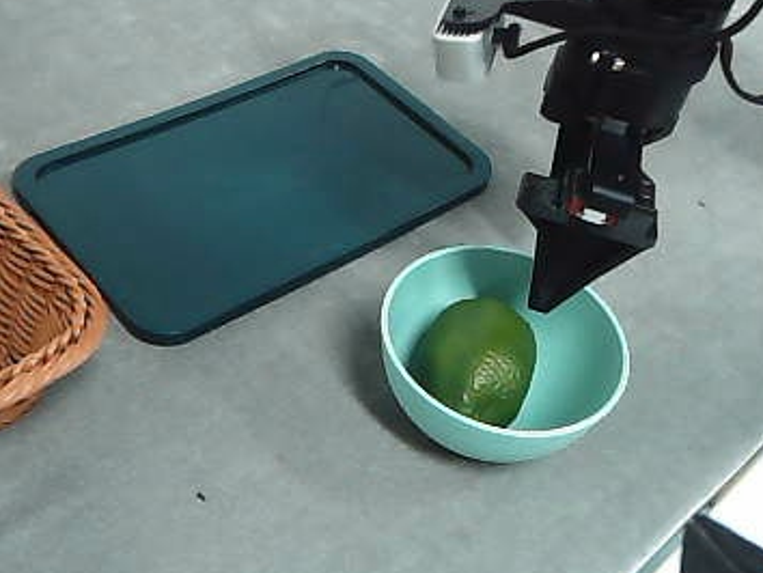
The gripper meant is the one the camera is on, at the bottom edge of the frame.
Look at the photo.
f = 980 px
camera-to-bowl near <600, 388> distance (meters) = 0.478
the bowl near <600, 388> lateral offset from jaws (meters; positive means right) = 0.134
